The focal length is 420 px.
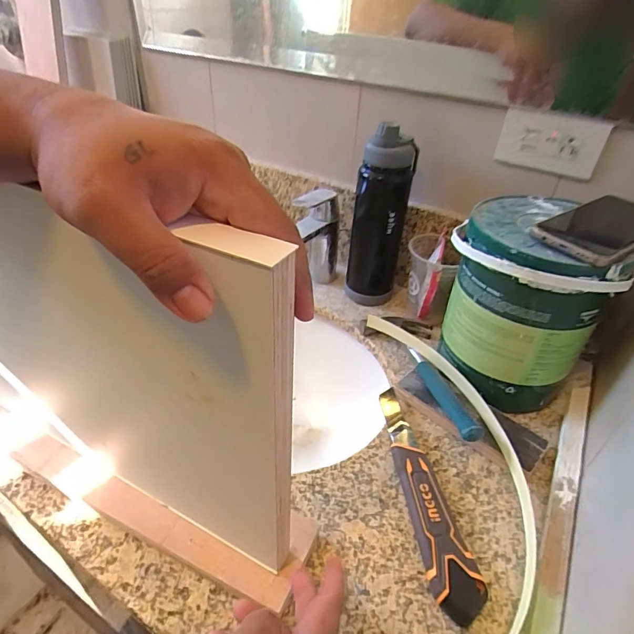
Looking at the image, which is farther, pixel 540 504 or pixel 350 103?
pixel 350 103

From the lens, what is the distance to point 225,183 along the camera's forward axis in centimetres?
18.5

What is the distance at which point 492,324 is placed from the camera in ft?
1.577

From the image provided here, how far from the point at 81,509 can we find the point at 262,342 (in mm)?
343

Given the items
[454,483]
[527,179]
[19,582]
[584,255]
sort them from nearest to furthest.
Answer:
[584,255], [454,483], [527,179], [19,582]

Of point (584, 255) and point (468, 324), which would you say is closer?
point (584, 255)

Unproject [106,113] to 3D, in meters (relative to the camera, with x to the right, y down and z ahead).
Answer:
(-0.092, -0.089, 0.185)

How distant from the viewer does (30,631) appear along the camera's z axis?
3.447ft

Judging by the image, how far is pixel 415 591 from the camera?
372mm

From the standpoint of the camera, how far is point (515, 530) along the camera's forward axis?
419mm

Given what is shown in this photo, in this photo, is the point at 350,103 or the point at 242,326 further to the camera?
the point at 350,103

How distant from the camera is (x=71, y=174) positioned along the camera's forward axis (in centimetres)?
16.8

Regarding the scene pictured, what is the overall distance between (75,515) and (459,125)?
0.667m

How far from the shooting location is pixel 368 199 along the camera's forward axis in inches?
26.18

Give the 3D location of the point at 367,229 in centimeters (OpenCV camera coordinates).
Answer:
(8.3, -14.2, 69.1)

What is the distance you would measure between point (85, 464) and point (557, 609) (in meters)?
0.452

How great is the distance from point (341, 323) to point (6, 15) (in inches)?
41.17

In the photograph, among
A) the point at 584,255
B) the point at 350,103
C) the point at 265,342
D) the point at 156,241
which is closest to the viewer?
the point at 156,241

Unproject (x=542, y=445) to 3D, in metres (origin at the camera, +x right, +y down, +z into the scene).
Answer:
(0.255, 0.146, 0.479)

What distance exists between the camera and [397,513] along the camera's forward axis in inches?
16.82

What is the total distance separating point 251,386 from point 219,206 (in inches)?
3.71

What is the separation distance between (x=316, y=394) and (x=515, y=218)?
17.47 inches

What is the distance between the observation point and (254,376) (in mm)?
219
